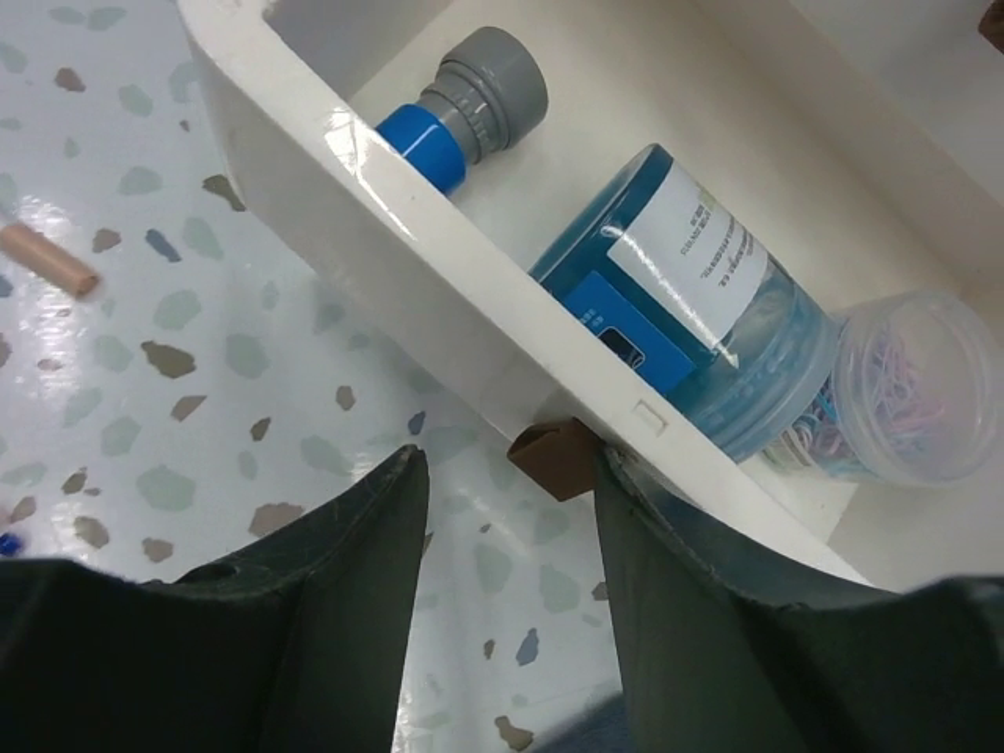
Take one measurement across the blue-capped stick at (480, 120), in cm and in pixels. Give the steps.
True span ≈ 2.8 cm
Edge pixels: (436, 76), (507, 147)
Span in pixels = √((507 − 436)² + (147 − 76)²) = 100 px
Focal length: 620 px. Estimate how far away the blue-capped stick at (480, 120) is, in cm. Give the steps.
Distance from the camera = focal length × true span ÷ span in pixels = 620 × 2.8 ÷ 100 = 17.4 cm
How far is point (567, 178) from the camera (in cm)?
21.1
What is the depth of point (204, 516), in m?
0.234
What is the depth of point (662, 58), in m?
0.226
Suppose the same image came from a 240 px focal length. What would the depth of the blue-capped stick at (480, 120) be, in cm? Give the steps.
Distance from the camera = focal length × true span ÷ span in pixels = 240 × 2.8 ÷ 100 = 6.7 cm
